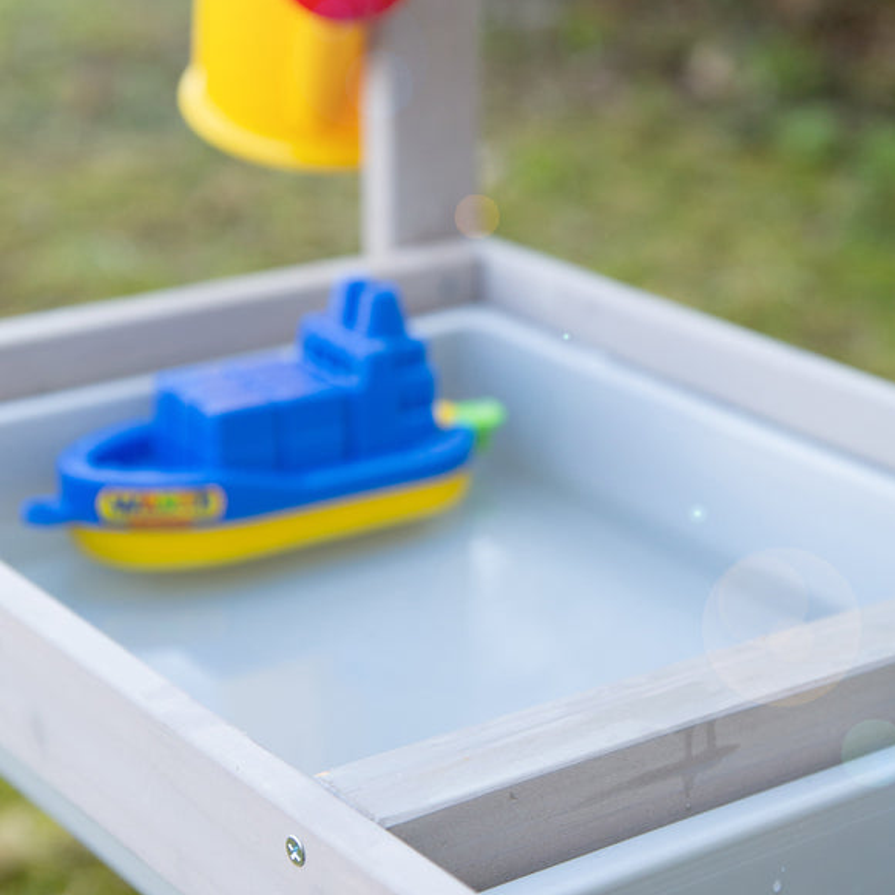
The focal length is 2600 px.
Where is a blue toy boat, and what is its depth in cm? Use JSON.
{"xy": [275, 446], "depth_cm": 98.2}
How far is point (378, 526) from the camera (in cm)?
100.7
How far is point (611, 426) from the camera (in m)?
1.041
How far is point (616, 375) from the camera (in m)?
1.043
